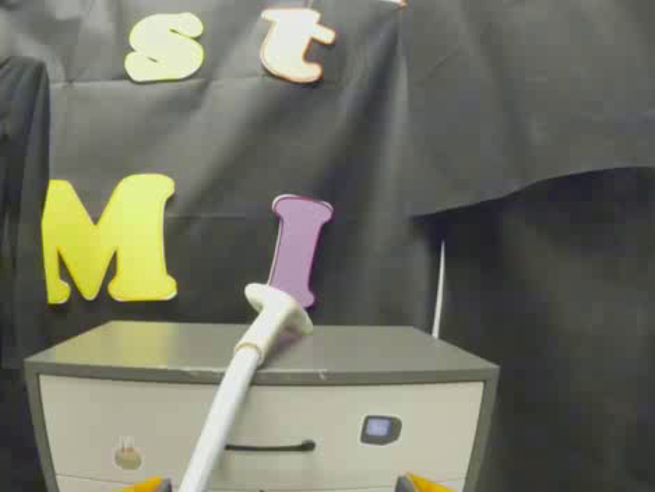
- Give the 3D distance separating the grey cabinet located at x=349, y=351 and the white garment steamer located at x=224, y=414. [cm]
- 20.5 cm.
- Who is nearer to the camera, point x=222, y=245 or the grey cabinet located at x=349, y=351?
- The grey cabinet located at x=349, y=351.
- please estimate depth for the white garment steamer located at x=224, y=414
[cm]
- 36.5 cm.
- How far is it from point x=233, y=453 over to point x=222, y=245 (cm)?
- 60.8 cm.
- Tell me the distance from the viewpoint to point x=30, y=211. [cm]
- 51.7 cm.
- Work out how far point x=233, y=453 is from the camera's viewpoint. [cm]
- 41.5 cm.
